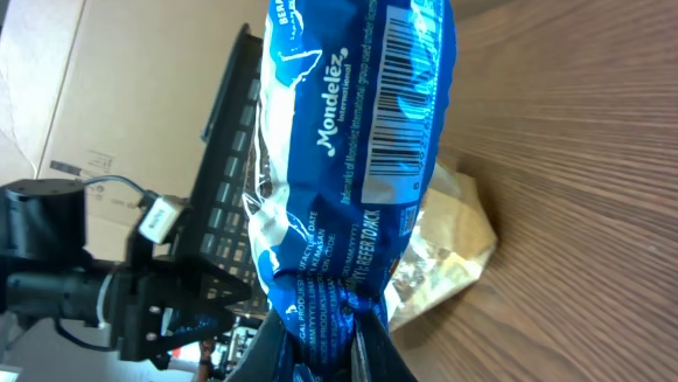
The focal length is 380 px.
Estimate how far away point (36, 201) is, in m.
0.319
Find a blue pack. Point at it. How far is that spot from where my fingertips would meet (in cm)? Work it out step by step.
Where the fingertips would meet: at (321, 319), depth ≈ 9.5 cm
Blue pack: at (354, 147), depth ≈ 7.3 cm
Ahead = object depth − fingertip depth = 7.3 − 9.5 = -2.2 cm
Right of the fingertips ≈ 0.6 cm
Down from the fingertips ≈ -4.1 cm
Distance = √(ahead² + right² + down²) = √((-2.2)² + 0.6² + (-4.1)²) = 4.7 cm
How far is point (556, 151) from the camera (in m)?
0.262
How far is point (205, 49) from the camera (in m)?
0.907
